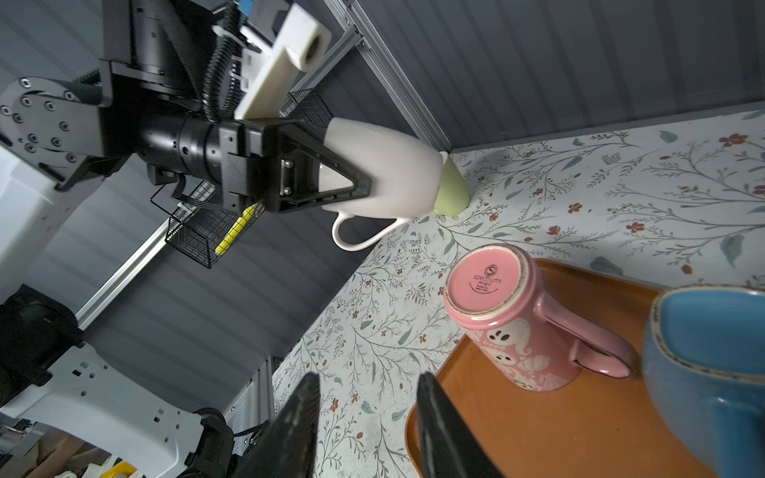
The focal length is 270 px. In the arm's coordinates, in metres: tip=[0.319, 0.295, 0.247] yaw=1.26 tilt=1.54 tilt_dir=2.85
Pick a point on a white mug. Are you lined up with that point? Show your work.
White mug: pixel (402, 165)
Where the gripper would land if lowered vertically: below the image
Gap right in the image ≈ 0.041 m
Gap up in the image ≈ 0.159 m
Image right, in the arm's axes = (cos(yaw), sin(yaw)) = (cos(1.26), sin(1.26)) = (0.306, 0.952)
Image up, in the arm's axes = (-sin(yaw), cos(yaw)) = (-0.952, 0.306)
Move = gap right × image right + gap up × image up = 0.041 × (0.306, 0.952) + 0.159 × (-0.952, 0.306) = (-0.139, 0.088) m
Goal = tip + move = (0.319, 0.295) + (-0.139, 0.088) = (0.180, 0.383) m
Distance to move = √((-0.139)² + 0.088²) = 0.165 m
Lined up (within 0.02 m)? 0.165 ≥ 0.02, so no
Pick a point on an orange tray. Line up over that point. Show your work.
Orange tray: pixel (591, 429)
Where the gripper would land if lowered vertically: below the image
Gap right in the image ≈ 0.050 m
Gap up in the image ≈ 0.060 m
Image right, in the arm's axes = (cos(yaw), sin(yaw)) = (cos(1.26), sin(1.26)) = (0.306, 0.952)
Image up, in the arm's axes = (-sin(yaw), cos(yaw)) = (-0.952, 0.306)
Move = gap right × image right + gap up × image up = 0.050 × (0.306, 0.952) + 0.060 × (-0.952, 0.306) = (-0.042, 0.066) m
Goal = tip + move = (0.319, 0.295) + (-0.042, 0.066) = (0.277, 0.361) m
Distance to move = √((-0.042)² + 0.066²) = 0.078 m
Already lined up (within 0.02 m)? 0.078 ≥ 0.02, so no
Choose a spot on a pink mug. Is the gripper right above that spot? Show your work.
Pink mug: pixel (538, 341)
Where the gripper would land if lowered vertically: below the image
Gap right in the image ≈ 0.053 m
Gap up in the image ≈ 0.093 m
Image right, in the arm's axes = (cos(yaw), sin(yaw)) = (cos(1.26), sin(1.26)) = (0.306, 0.952)
Image up, in the arm's axes = (-sin(yaw), cos(yaw)) = (-0.952, 0.306)
Move = gap right × image right + gap up × image up = 0.053 × (0.306, 0.952) + 0.093 × (-0.952, 0.306) = (-0.072, 0.079) m
Goal = tip + move = (0.319, 0.295) + (-0.072, 0.079) = (0.247, 0.374) m
Distance to move = √((-0.072)² + 0.079²) = 0.107 m
Lined up (within 0.02 m)? 0.107 ≥ 0.02, so no
